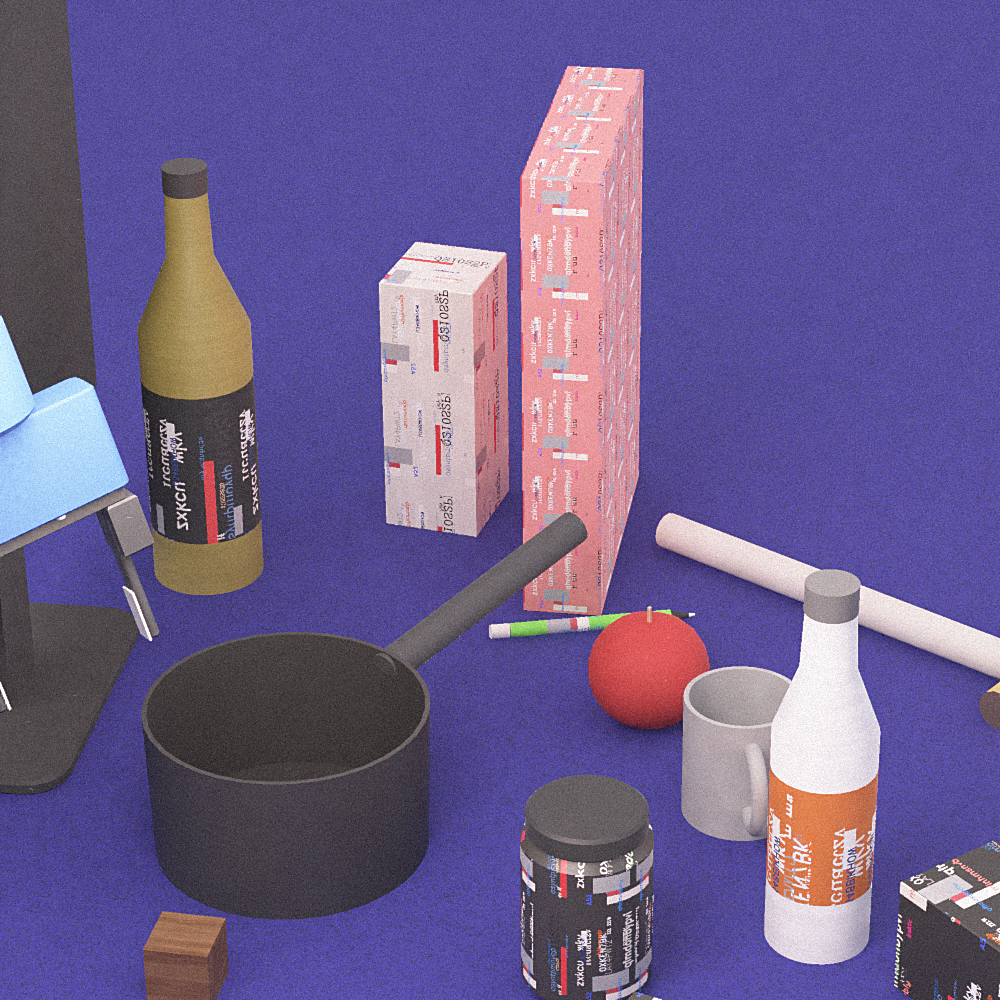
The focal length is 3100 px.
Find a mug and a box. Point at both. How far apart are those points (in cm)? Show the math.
Mug: at (729, 750), depth ≈ 183.3 cm
Box: at (582, 328), depth ≈ 200.1 cm
Difference in the image plane ≈ 27.2 cm
Depth difference = 200.1 − 183.3 = 16.8 cm
Total distance = √(difference in the image plane² + depth difference²) = √(27.2² + 16.8²) = 32.0 cm
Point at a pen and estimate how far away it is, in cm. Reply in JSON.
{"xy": [562, 625], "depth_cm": 207.6}
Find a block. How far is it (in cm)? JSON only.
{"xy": [186, 957], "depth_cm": 170.6}
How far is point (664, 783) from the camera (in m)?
1.918
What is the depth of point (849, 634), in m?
1.673
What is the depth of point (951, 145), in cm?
285.4
